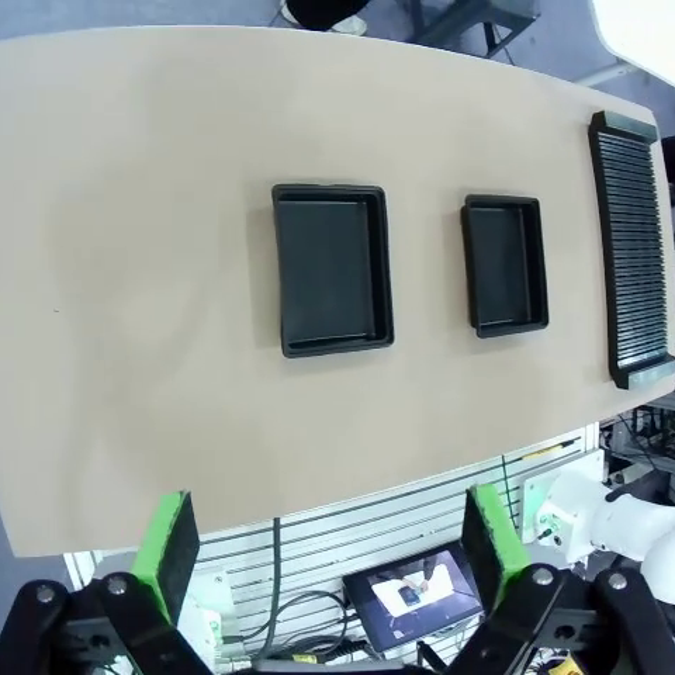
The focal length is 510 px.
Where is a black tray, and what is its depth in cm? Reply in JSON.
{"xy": [331, 225], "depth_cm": 58.6}
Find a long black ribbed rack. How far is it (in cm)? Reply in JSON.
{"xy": [620, 139], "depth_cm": 74.9}
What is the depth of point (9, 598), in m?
1.224
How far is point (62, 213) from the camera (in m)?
0.471
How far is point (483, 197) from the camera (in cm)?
63.4
